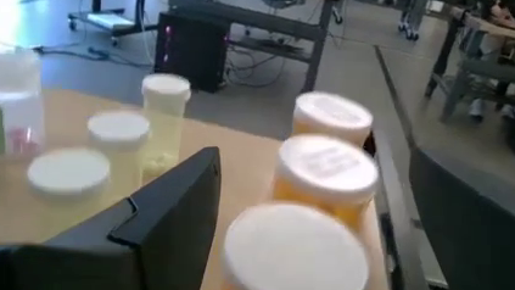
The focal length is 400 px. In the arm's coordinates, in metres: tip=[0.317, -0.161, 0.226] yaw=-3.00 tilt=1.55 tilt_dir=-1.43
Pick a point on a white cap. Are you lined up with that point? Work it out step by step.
White cap: pixel (294, 256)
Spot straight below the gripper: (299, 253)
Offset right in the picture ≈ -0.002 m
Offset up in the picture ≈ -0.002 m
Picture right, in the arm's axes = (cos(yaw), sin(yaw)) = (cos(-3.00), sin(-3.00)) = (-0.990, -0.141)
Picture up, in the arm's axes = (-sin(yaw), cos(yaw)) = (0.141, -0.990)
Move = offset right × picture right + offset up × picture up = -0.002 × (-0.990, -0.141) + (-0.002) × (0.141, -0.990) = (0.002, 0.002) m
Goal = tip + move = (0.317, -0.161) + (0.002, 0.002) = (0.319, -0.159) m
Length of the move = √(0.002² + 0.002²) = 0.003 m
Lined up (within 0.02 m)? 0.003 < 0.02, so yes
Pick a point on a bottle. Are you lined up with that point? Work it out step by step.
Bottle: pixel (6, 68)
Spot straight below the gripper: (299, 253)
Offset right in the picture ≈ -0.163 m
Offset up in the picture ≈ 0.115 m
Picture right, in the arm's axes = (cos(yaw), sin(yaw)) = (cos(-3.00), sin(-3.00)) = (-0.990, -0.141)
Picture up, in the arm's axes = (-sin(yaw), cos(yaw)) = (0.141, -0.990)
Move = offset right × picture right + offset up × picture up = -0.163 × (-0.990, -0.141) + 0.115 × (0.141, -0.990) = (0.178, -0.091) m
Goal = tip + move = (0.317, -0.161) + (0.178, -0.091) = (0.495, -0.252) m
Length of the move = √(0.178² + (-0.091)²) = 0.200 m
Lined up (within 0.02 m)? 0.200 ≥ 0.02, so no
